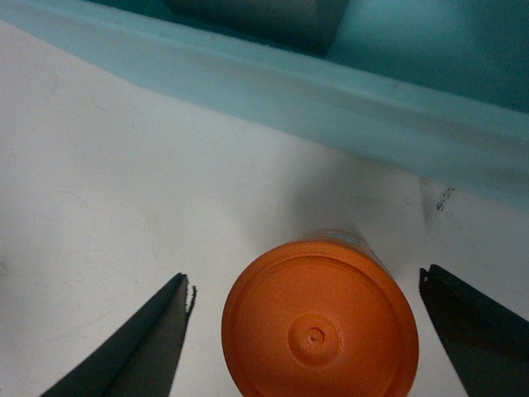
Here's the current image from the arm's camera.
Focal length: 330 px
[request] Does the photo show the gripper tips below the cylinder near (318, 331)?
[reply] no
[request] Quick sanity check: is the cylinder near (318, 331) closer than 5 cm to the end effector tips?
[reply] yes
